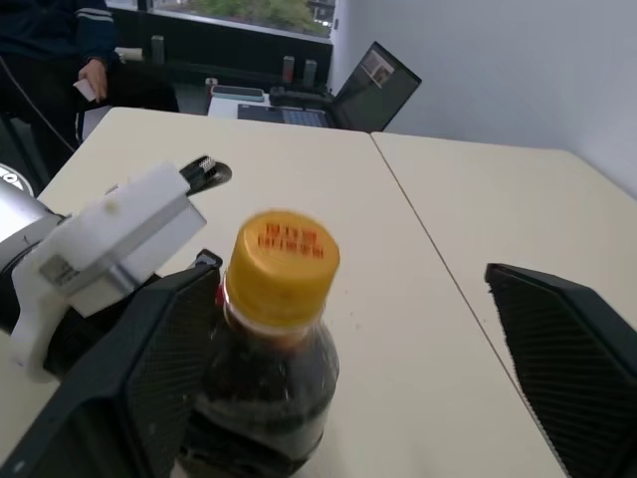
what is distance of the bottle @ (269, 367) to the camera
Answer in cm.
11.6 cm
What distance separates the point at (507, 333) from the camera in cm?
9.4 cm
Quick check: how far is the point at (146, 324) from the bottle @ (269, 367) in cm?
5.6 cm
